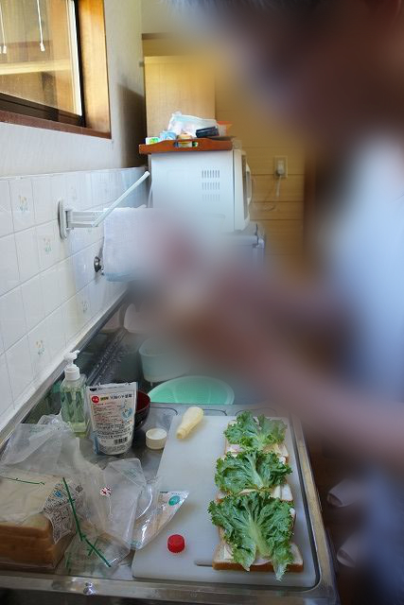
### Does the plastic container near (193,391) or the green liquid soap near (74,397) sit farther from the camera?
The plastic container.

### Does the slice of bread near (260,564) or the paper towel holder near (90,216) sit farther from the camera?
The paper towel holder.

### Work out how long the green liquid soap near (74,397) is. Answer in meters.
About 0.162 meters.

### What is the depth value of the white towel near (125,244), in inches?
About 71.7 inches.

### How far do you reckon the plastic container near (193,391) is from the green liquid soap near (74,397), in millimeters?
About 504 millimeters.

